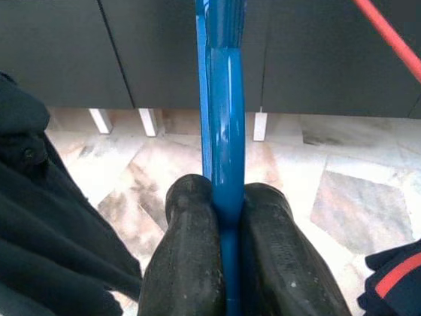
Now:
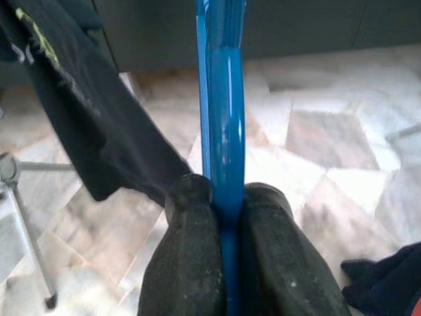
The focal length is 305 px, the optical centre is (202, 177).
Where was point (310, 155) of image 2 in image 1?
[336, 232]
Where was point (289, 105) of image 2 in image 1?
[322, 164]
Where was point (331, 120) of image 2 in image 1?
[370, 190]
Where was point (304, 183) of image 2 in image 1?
hidden
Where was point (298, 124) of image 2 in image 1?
[330, 190]
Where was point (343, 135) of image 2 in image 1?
[382, 213]
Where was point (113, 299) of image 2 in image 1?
out of view
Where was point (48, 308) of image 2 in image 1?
out of view
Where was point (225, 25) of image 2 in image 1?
on the gripper
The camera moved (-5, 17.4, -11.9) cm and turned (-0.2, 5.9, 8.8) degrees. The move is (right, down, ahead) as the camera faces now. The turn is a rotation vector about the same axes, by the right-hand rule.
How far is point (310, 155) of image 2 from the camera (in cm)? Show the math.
In image 1: (336, 232)
Lens distortion: small
With the camera's turn undone = (336, 232) rotated by (0.2, -5.9, -8.8) degrees = (306, 211)
Shift in y = 211 - 155 = 56 px
Pixels from centre = 211 - 177 = 34 px
Depth = (focal length * move down - pixels from centre * move ahead) / shift = (305 * 17.4 - 34 * (-11.9)) / 56 = (5307 - (-404.6)) / 56 = 5711.6 / 56 = 102.0 cm
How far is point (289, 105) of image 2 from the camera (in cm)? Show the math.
In image 1: (322, 164)
Lens distortion: small
With the camera's turn undone = (322, 164) rotated by (0.2, -5.9, -8.8) degrees = (284, 148)
Shift in y = 148 - 105 = 43 px
Pixels from centre = 148 - 177 = -29 px
Depth = (focal length * move down - pixels from centre * move ahead) / shift = (305 * 17.4 - (-29) * (-11.9)) / 43 = (5307 - 345.1) / 43 = 4961.9 / 43 = 115.4 cm
